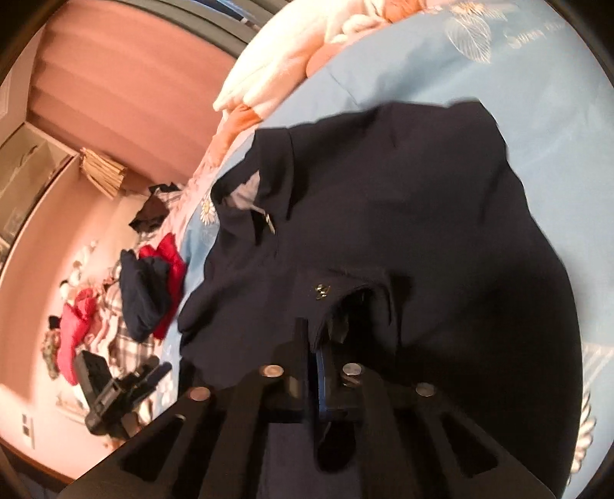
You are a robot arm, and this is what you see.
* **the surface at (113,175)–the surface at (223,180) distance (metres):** 1.285
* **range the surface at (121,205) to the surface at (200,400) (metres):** 1.639
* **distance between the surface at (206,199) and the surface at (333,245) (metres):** 0.348
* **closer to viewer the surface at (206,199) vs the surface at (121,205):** surface at (206,199)
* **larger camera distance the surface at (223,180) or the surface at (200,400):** surface at (223,180)
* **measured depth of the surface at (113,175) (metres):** 0.991
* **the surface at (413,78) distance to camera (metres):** 0.190
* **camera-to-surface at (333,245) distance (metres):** 0.204
